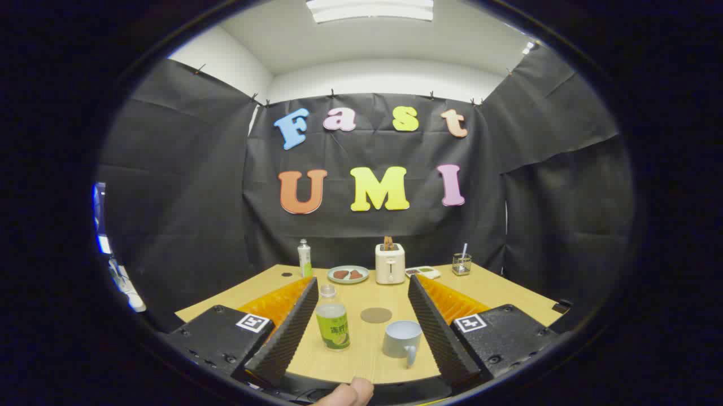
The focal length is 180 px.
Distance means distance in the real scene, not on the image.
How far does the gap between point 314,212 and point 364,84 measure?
123.3 centimetres

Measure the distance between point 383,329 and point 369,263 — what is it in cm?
62.0

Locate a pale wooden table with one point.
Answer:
(508,290)

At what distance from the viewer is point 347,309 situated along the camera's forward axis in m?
0.489

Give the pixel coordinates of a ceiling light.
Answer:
(370, 8)

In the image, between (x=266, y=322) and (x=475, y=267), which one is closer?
(x=266, y=322)

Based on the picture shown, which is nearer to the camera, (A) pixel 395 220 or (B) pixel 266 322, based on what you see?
(B) pixel 266 322

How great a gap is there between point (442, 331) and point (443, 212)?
3.452 ft

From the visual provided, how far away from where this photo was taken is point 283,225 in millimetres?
1003

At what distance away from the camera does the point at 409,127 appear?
1.101 metres

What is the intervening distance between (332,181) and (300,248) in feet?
1.598

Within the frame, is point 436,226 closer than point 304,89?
Yes

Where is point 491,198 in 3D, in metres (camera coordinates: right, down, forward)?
(0.849, -0.062, 1.022)

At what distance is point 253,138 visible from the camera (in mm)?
1008

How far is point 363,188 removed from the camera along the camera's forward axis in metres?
1.050

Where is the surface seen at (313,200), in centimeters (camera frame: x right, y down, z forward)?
(-30.8, -4.2, 103.2)

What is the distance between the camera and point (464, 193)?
104.3cm

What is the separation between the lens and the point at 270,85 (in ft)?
3.899

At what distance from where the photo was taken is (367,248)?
0.999 meters
